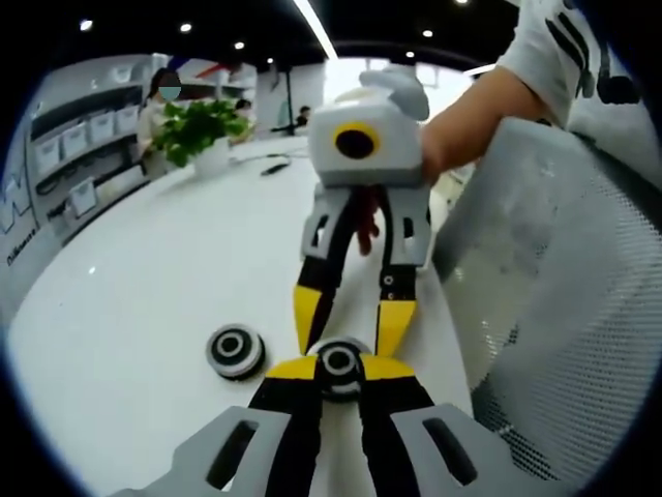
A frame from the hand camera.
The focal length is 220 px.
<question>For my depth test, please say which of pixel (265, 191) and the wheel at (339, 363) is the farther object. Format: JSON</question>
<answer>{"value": "pixel (265, 191)"}</answer>
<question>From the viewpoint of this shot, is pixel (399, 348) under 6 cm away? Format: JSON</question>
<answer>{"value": false}</answer>
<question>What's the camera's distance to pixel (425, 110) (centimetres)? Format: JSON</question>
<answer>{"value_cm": 11}</answer>
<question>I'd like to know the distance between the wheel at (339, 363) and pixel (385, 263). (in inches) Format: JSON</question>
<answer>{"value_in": 3}</answer>
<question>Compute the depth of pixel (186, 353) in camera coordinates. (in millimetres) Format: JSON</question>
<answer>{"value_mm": 137}</answer>
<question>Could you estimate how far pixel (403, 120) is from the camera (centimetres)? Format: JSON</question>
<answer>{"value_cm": 11}</answer>
